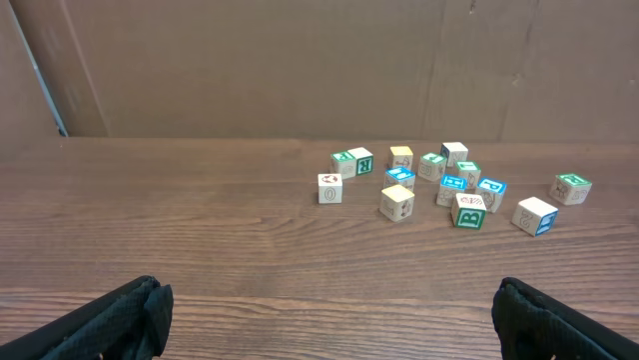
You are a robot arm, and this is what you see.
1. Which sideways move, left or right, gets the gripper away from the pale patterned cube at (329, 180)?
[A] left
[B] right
[A] left
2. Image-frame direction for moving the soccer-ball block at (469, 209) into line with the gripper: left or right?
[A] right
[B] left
[B] left
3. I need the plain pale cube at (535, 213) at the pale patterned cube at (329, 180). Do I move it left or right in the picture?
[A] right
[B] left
[B] left
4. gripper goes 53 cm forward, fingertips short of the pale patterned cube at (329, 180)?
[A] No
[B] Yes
[A] No
